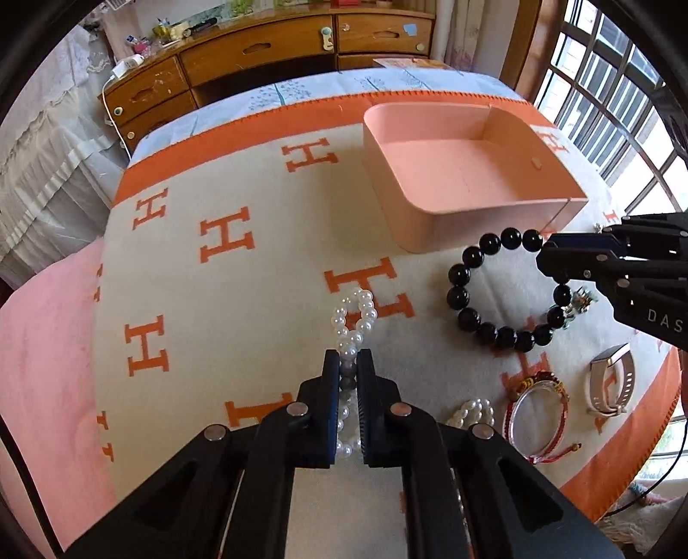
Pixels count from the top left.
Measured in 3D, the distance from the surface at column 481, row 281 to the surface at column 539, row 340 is 6.0 cm.
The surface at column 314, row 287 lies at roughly 17.3 cm from the camera.
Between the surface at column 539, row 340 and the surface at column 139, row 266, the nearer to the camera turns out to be the surface at column 539, row 340.
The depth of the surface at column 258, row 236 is 19.0 cm.
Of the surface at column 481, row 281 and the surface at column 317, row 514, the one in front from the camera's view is the surface at column 317, row 514.
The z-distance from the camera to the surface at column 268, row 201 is 20.4 cm.
